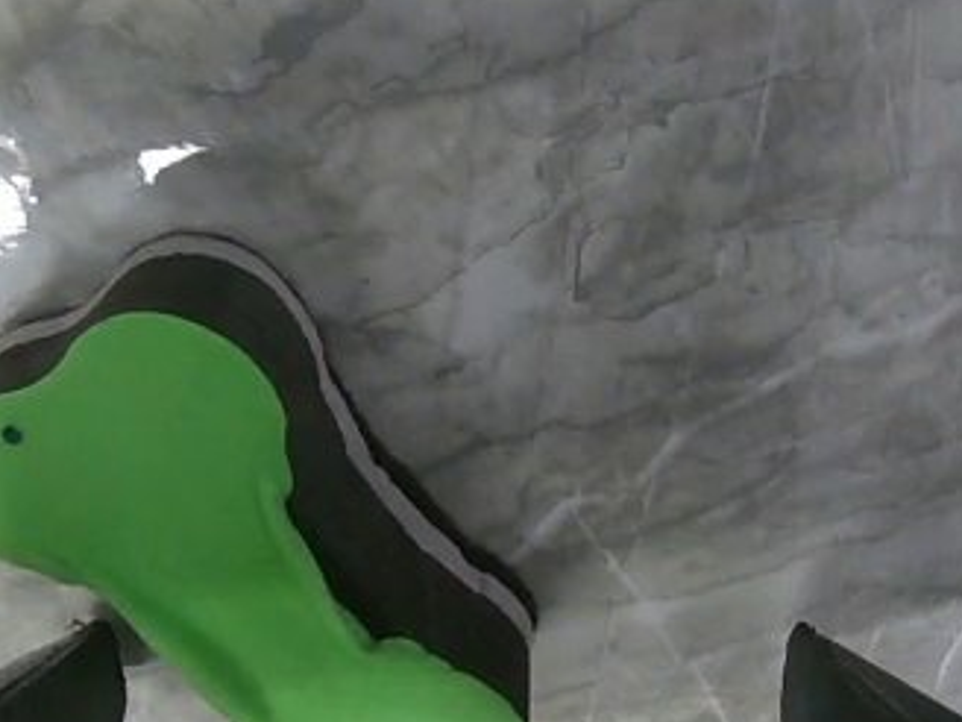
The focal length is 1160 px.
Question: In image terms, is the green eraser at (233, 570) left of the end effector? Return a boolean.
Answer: true

